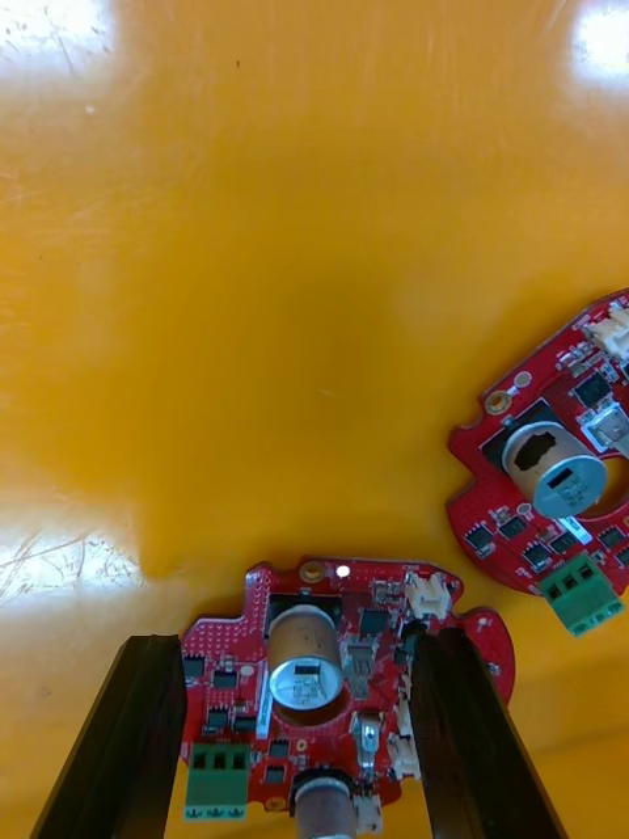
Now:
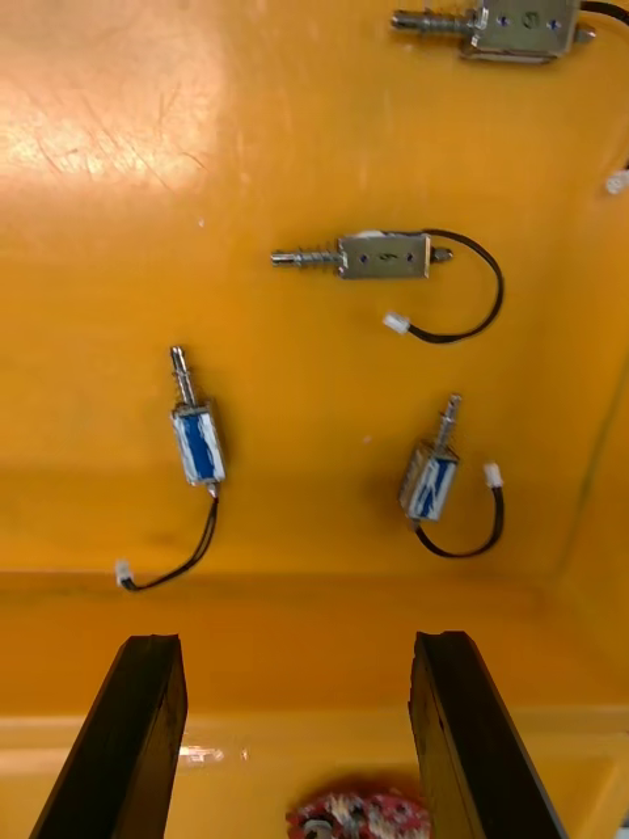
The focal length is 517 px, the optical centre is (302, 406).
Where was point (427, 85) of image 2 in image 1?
out of view
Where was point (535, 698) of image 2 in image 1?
out of view
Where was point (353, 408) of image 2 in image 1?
out of view
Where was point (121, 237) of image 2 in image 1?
out of view
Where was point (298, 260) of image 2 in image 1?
out of view
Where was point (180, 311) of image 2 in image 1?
out of view
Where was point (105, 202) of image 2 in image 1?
out of view
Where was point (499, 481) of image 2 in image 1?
out of view
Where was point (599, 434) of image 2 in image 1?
out of view
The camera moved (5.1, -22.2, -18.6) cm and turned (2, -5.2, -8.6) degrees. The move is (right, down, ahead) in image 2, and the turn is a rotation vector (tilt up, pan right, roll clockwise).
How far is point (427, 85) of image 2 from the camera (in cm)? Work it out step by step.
In image 1: out of view, so can't triangulate
Depth by eye: about 16.6 cm
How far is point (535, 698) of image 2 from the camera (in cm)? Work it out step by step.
In image 1: out of view, so can't triangulate
Depth by eye: about 19.1 cm
